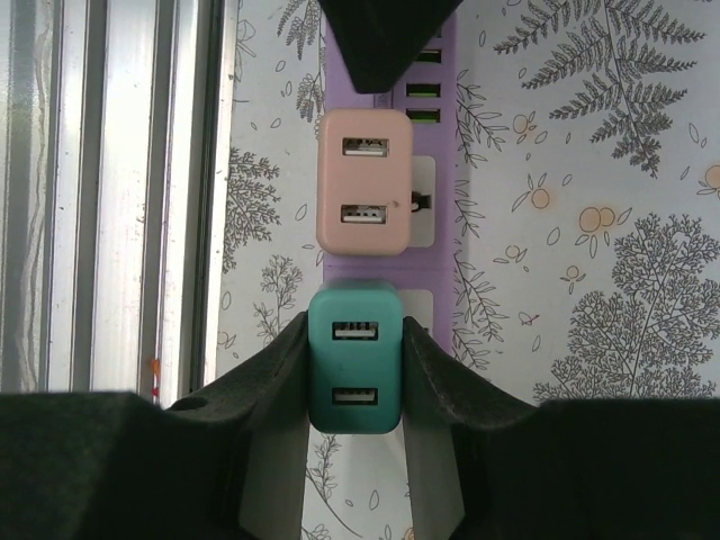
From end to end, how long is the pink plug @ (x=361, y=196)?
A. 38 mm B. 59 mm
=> A.
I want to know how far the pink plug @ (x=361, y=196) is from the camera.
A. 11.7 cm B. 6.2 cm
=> A.
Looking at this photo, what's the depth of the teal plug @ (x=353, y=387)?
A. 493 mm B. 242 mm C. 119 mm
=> C.
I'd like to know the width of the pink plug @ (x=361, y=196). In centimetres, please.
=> 2.5 cm
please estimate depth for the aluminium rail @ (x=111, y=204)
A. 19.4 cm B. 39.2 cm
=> A.
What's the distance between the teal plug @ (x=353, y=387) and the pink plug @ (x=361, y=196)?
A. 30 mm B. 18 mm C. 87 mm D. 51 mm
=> D.
